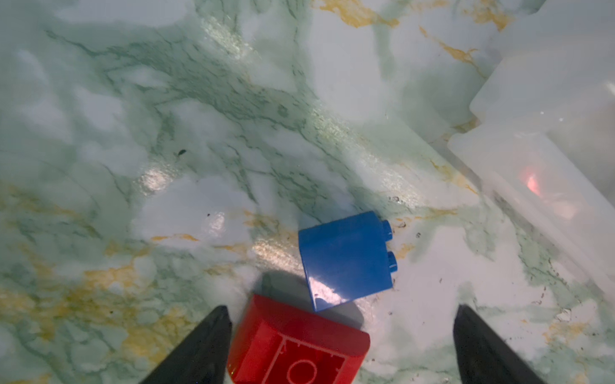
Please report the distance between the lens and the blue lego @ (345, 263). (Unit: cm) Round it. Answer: approx. 13 centimeters
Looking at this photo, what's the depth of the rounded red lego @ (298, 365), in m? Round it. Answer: approx. 0.14 meters
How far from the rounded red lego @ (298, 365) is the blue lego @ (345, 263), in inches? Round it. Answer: approx. 2 inches
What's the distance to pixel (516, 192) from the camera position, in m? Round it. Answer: approx. 0.11 meters
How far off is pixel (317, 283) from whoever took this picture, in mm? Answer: approx. 133 millimeters
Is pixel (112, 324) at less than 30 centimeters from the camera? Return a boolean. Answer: true
